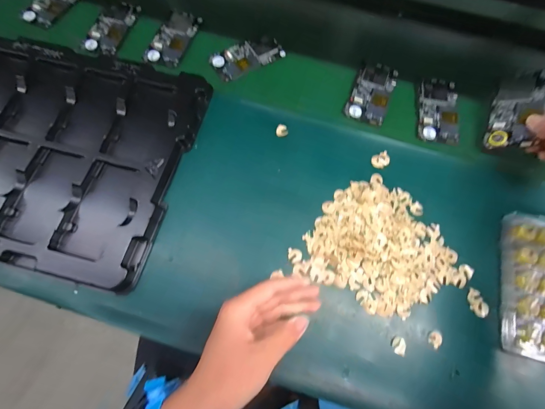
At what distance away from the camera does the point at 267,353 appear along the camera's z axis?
268 millimetres

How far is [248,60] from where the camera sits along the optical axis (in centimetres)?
50.4

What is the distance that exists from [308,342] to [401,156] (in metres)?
0.290

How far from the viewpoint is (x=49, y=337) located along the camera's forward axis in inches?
40.46

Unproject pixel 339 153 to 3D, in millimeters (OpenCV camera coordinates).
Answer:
(101, -76, 428)

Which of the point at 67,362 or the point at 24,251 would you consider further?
the point at 67,362

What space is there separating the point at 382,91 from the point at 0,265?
595 mm

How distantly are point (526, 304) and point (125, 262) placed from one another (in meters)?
0.492

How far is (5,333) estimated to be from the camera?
3.342ft

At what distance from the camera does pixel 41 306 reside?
1035 millimetres

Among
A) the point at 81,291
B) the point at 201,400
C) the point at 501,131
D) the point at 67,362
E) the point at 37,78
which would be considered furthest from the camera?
the point at 67,362

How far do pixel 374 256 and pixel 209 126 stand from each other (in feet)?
0.990

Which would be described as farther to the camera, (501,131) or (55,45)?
(55,45)

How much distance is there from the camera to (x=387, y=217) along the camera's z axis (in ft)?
1.281

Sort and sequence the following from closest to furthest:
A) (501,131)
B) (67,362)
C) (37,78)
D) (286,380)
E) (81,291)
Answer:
(286,380) → (81,291) → (501,131) → (37,78) → (67,362)

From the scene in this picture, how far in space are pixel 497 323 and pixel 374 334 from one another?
15.8 cm

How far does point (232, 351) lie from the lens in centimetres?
26.0

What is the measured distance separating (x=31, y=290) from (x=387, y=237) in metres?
0.456

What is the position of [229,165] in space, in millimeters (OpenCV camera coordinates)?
(-61, -57, 425)

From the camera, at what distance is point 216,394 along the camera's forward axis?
25.3 centimetres

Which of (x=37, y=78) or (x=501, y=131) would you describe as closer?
(x=501, y=131)

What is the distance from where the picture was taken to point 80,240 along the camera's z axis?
0.390m

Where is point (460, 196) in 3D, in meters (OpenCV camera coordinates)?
(0.270, -0.012, 0.409)
